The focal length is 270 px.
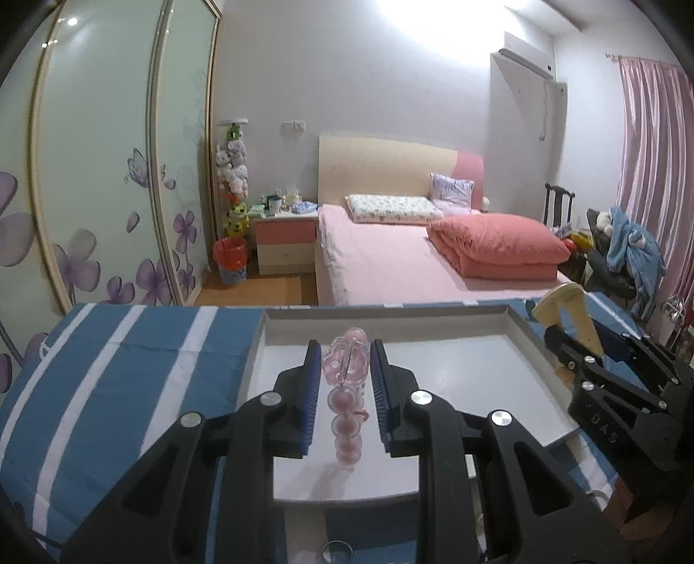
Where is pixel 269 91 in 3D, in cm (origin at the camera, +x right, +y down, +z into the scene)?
(-58.9, -146.3, 159.3)

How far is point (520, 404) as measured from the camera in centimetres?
21.1

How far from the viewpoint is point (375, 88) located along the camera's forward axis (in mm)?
1686

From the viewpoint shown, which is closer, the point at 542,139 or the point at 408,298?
the point at 408,298

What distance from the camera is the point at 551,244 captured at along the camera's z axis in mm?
1058

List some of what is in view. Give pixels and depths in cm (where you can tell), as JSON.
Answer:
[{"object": "pink bead bracelet", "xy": [345, 403]}, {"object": "flowered wardrobe", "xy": [87, 173]}, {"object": "grey tray", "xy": [459, 372], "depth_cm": 25.8}, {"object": "bed", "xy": [390, 260], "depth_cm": 125.4}, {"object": "watch", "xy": [564, 321]}]

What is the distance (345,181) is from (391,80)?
3.161 feet

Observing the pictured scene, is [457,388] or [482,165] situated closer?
[457,388]

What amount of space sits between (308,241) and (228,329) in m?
1.60

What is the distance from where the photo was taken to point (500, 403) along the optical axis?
21.6 cm

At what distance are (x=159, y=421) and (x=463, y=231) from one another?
1274mm

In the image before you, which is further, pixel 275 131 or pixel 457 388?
pixel 275 131

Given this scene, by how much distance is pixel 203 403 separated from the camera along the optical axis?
20.5cm

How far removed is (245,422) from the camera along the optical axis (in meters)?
0.06

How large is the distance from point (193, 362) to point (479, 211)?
2.49m

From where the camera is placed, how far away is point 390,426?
0.224 feet

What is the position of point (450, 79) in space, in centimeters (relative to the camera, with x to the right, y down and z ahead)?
(90.4, -175.8, 167.2)

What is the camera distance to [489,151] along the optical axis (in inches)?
79.38
